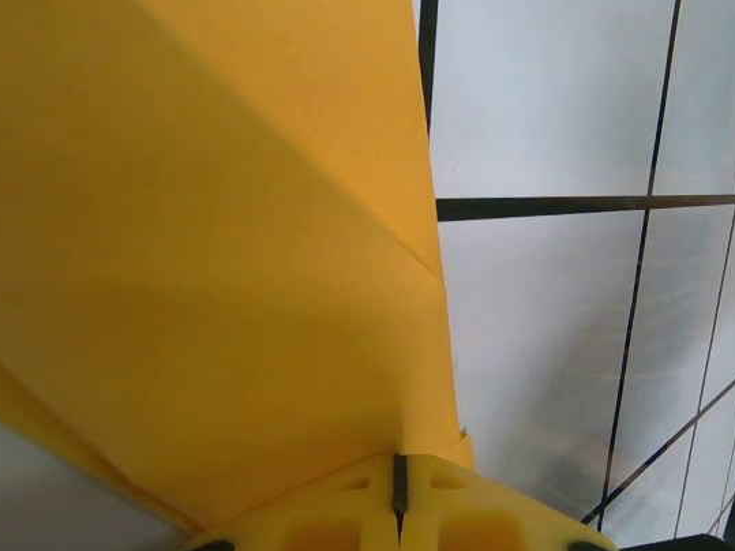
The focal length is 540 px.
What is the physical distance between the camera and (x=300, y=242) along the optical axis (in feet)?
0.238

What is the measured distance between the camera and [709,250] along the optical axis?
205 millimetres

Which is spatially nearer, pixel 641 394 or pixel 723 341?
pixel 641 394

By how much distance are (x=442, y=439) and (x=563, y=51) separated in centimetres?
8.2

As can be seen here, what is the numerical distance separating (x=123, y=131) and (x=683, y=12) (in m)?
0.157

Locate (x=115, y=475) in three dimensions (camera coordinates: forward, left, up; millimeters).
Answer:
(62, 29, -23)

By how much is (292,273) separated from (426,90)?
3.7 cm

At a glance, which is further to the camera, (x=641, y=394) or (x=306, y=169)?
(x=641, y=394)

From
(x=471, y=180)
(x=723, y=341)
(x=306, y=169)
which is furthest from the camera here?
(x=723, y=341)

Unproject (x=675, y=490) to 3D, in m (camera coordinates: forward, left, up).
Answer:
(0.238, -0.142, -0.099)

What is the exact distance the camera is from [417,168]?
8.5 cm

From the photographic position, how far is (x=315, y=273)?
0.075 metres

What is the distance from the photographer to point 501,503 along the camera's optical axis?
7.1 cm

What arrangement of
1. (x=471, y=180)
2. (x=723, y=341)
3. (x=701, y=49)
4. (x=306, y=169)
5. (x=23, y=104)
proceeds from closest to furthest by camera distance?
(x=23, y=104) < (x=306, y=169) < (x=471, y=180) < (x=701, y=49) < (x=723, y=341)

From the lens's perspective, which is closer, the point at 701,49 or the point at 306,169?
the point at 306,169

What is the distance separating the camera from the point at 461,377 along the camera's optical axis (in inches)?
4.15

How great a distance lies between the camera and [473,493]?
0.244ft

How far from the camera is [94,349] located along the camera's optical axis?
0.058 m

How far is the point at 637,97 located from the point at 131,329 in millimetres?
133

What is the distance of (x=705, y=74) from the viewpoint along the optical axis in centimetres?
16.8

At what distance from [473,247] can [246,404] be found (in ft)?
0.167

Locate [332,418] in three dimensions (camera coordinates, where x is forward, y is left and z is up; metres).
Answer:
(0.082, 0.005, -0.022)
